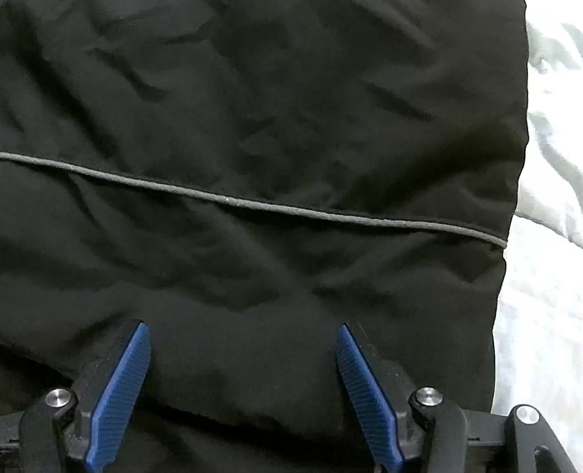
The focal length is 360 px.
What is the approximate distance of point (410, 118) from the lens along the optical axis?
146mm

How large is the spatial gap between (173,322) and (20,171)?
0.11 meters

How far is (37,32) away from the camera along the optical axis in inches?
5.95

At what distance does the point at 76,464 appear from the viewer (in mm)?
54

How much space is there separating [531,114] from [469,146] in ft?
0.32

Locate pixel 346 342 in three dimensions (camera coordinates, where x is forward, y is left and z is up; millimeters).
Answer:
(113, -18, -34)

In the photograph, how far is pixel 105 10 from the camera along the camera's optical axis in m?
0.16

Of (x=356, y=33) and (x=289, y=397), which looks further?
(x=356, y=33)

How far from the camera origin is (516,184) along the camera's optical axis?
0.15 m

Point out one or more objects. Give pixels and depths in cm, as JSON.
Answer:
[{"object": "large black jacket", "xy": [187, 126], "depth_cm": 14.9}]

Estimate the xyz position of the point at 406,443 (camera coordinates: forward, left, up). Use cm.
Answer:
(6.7, -2.6, -4.5)

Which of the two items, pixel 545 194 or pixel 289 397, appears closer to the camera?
pixel 289 397

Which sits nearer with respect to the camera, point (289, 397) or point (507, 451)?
point (507, 451)

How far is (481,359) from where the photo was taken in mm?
142

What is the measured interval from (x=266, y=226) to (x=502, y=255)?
112 mm

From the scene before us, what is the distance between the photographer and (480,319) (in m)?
0.14

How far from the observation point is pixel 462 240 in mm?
149

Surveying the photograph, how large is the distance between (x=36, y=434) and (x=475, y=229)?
171 millimetres
